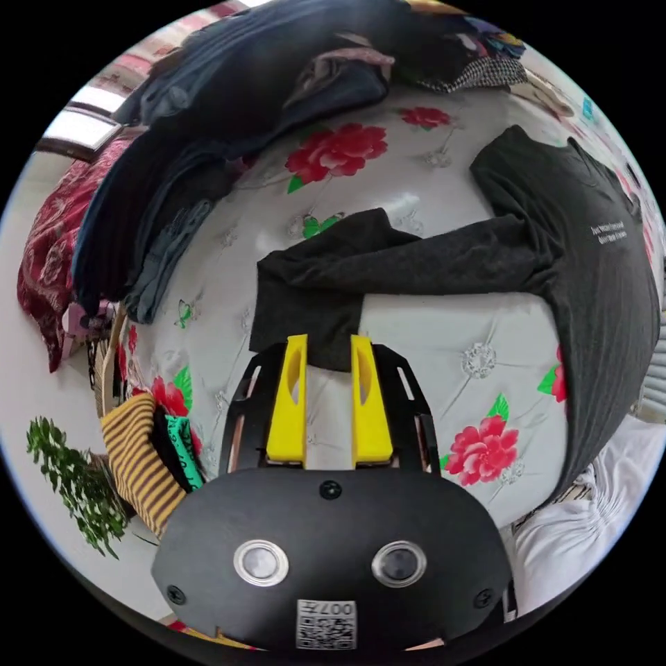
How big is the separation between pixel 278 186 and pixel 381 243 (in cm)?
20.6

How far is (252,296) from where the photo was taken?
0.25m

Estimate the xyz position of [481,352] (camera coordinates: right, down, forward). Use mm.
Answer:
(155, 16, 173)

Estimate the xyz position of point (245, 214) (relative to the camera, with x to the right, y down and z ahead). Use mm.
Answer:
(-150, -204, 267)

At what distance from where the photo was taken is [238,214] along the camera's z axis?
27.2cm

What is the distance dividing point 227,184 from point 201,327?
0.28 m

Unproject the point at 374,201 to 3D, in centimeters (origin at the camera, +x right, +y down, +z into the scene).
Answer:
(4.8, -17.1, 20.9)

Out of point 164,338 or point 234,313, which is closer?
point 234,313

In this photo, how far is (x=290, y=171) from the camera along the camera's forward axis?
0.813 ft

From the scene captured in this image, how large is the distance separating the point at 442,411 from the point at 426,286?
133mm

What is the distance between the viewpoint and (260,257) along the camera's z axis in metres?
0.25

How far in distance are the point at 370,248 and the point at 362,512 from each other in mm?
224

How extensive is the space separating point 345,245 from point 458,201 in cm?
15.8

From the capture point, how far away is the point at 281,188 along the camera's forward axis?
9.85 inches

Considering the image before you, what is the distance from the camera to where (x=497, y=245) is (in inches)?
6.10

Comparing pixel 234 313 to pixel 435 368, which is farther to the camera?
pixel 234 313

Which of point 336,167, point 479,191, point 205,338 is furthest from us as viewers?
point 205,338

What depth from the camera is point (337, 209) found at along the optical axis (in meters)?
0.22

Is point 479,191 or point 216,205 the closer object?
point 479,191

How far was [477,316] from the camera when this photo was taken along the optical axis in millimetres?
174

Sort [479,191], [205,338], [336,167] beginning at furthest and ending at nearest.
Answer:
1. [205,338]
2. [336,167]
3. [479,191]

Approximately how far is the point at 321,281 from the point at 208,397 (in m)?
0.26

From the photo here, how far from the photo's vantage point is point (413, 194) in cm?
19.4
